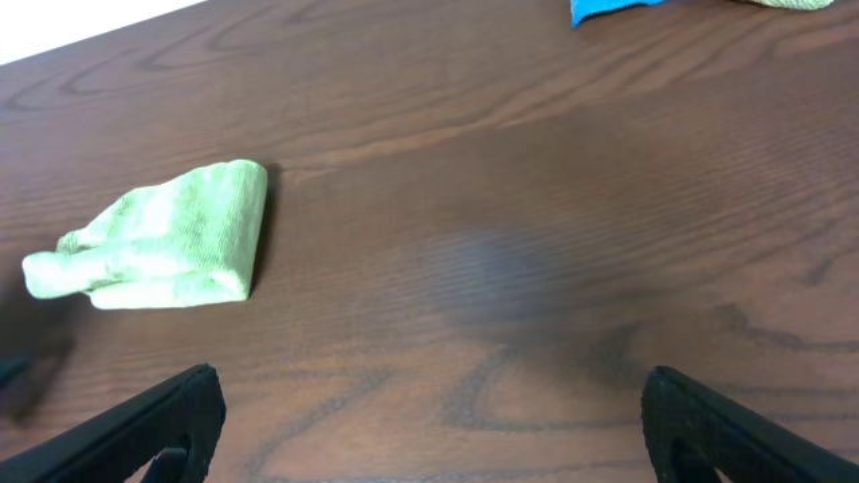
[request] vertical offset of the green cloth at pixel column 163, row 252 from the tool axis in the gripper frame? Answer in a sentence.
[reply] For the arm to point straight at the green cloth at pixel column 163, row 252, its up/down shift in the gripper's frame is 66 millimeters down.
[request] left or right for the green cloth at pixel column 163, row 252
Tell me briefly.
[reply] Left, as far as I can tell.
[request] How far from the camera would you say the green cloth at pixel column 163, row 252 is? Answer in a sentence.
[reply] The camera is 310 millimeters from the green cloth at pixel column 163, row 252.
